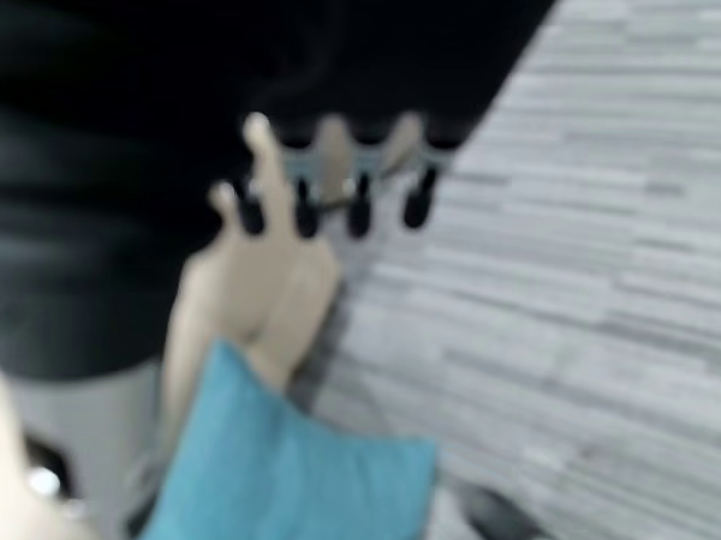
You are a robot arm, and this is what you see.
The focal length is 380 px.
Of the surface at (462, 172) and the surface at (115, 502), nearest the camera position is the surface at (115, 502).
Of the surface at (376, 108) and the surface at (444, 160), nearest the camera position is the surface at (376, 108).
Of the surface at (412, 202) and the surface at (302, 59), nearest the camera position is the surface at (302, 59).
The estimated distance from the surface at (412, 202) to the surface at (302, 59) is 8.1 cm.
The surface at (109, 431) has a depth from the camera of 13.0 cm.
